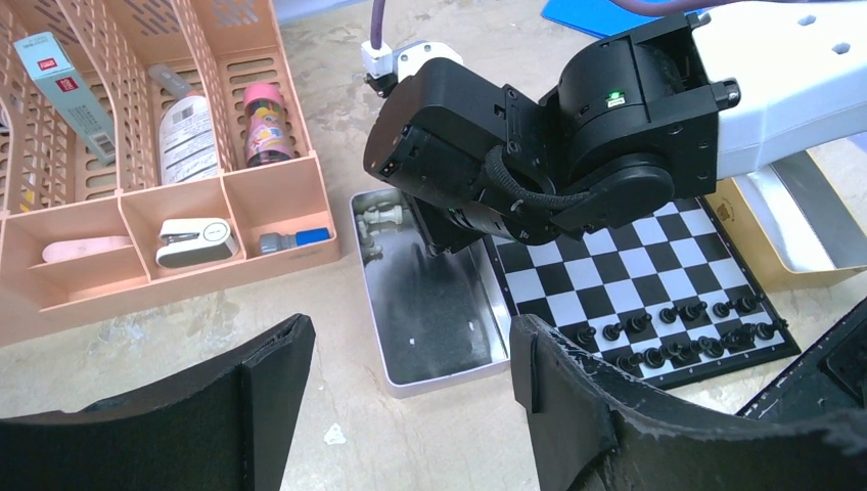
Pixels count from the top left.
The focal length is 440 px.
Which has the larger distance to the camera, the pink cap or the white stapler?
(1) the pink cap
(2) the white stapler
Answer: 1
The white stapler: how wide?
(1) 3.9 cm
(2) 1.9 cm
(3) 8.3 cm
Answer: 1
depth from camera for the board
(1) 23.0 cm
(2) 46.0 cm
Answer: 2
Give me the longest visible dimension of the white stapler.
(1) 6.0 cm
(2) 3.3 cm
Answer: 1
